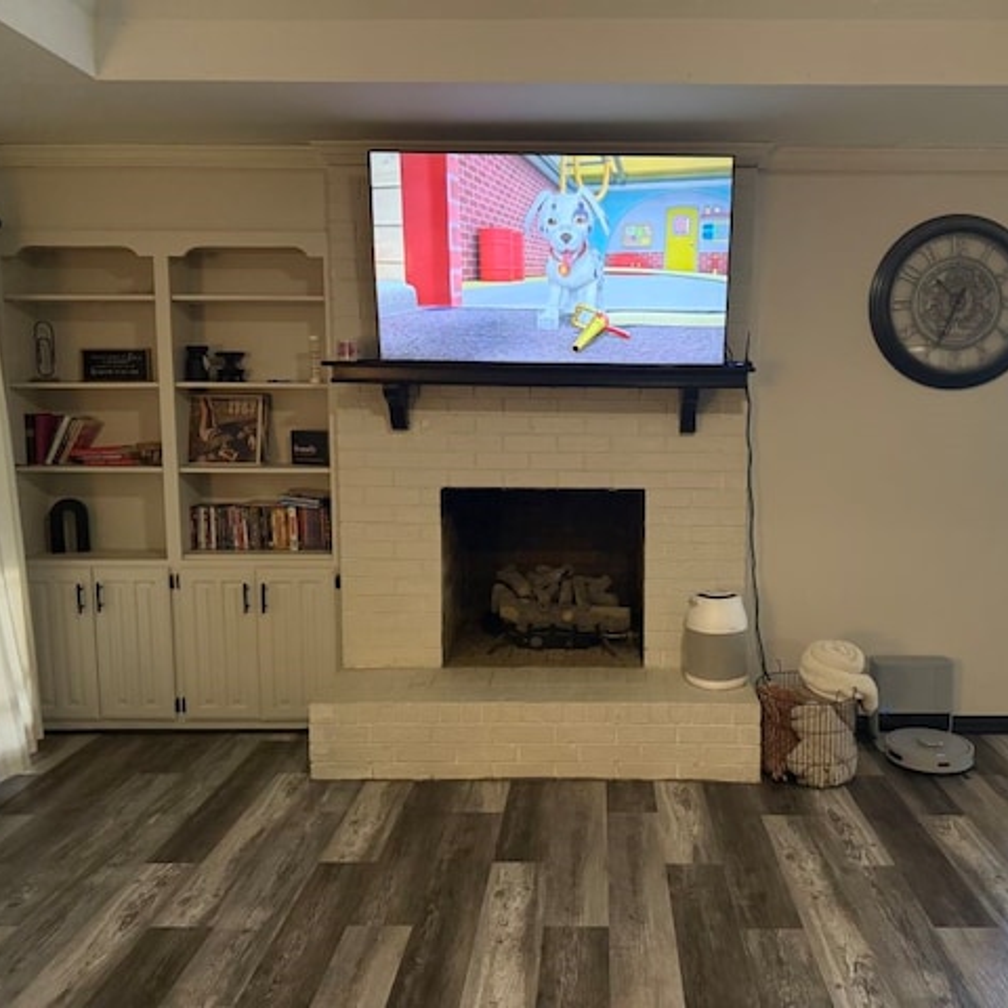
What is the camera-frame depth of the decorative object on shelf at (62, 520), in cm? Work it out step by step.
Opposite edges: (65, 497), (65, 553)
Actual span across the line of sight ≈ 24.0 cm
Span in pixels = 553 - 497 = 56 px
Focal length ≈ 890 px
Distance = focal length * actual span / span in pixels = 890 * 24.0 / 56 = 381.4 cm
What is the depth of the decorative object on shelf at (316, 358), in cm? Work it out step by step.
Opposite edges: (314, 334), (316, 383)
Actual span across the line of sight ≈ 21.1 cm
Span in pixels = sqrt((316 - 314)^2 + (383 - 334)^2) = 49 px
Distance = focal length * actual span / span in pixels = 890 * 21.1 / 49 = 383.2 cm
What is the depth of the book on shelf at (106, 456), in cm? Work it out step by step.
Opposite edges: (69, 457), (141, 455)
Actual span across the line of sight ≈ 30.3 cm
Span in pixels = sqrt((141 - 69)^2 + (457 - 455)^2) = 72 px
Distance = focal length * actual span / span in pixels = 890 * 30.3 / 72 = 374.5 cm
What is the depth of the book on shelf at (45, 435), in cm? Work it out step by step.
Opposite edges: (43, 412), (43, 464)
Actual span across the line of sight ≈ 21.9 cm
Span in pixels = 464 - 412 = 52 px
Distance = focal length * actual span / span in pixels = 890 * 21.9 / 52 = 374.8 cm
